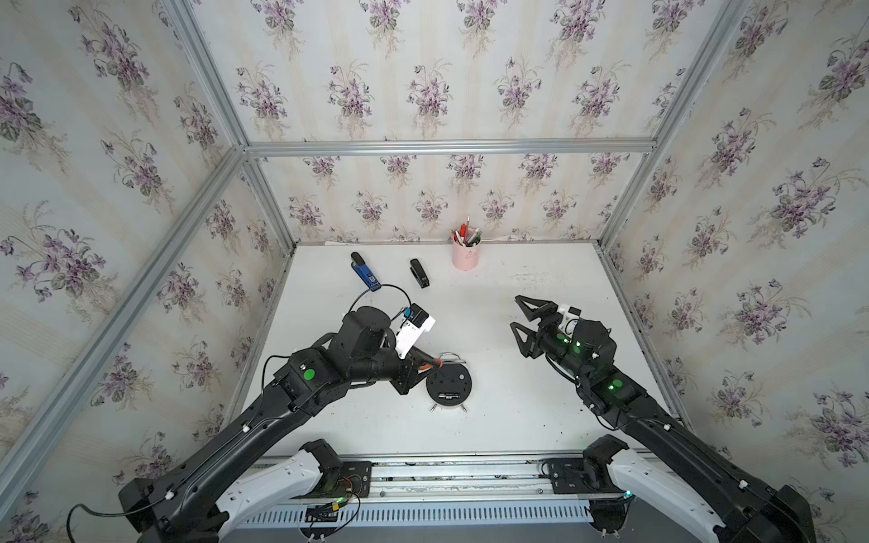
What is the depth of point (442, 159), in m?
1.03
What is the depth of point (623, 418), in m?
0.54
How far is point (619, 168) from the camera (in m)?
1.04
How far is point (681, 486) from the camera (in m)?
0.54
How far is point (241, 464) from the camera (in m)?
0.42
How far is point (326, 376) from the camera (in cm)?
45.7
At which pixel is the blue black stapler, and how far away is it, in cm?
(363, 271), 110.1 cm
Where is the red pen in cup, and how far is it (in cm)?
(463, 227), 109.1 cm
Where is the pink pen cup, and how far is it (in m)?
(465, 251), 1.085 m
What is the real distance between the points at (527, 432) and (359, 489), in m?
0.41
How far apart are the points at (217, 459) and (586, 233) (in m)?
1.26
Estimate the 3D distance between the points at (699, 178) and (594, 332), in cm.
59.5
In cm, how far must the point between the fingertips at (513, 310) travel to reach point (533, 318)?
9.1
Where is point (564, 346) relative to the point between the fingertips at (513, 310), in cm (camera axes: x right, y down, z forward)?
7.3, 5.8, -11.3
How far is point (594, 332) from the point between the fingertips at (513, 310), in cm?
20.8
